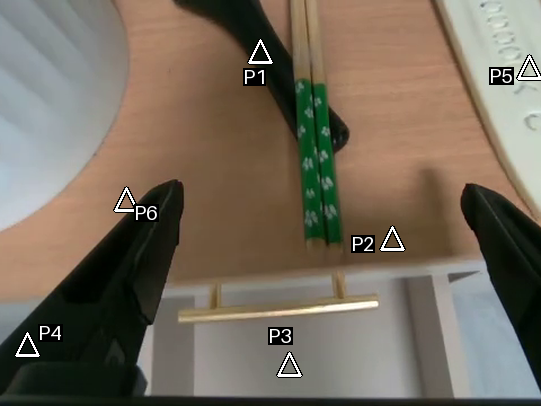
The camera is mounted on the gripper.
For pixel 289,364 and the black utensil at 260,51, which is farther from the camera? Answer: pixel 289,364
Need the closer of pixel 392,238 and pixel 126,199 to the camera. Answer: pixel 392,238
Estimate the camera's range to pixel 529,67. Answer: 0.159 meters
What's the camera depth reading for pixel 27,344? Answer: 0.070 meters
